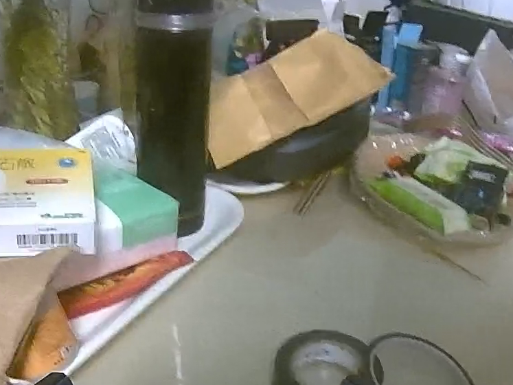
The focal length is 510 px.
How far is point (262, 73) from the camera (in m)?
0.520
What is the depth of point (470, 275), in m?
0.439
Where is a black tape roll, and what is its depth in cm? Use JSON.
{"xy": [300, 382], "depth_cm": 32.4}
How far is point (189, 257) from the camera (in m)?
0.412
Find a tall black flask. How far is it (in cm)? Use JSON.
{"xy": [174, 19], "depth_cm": 36.5}
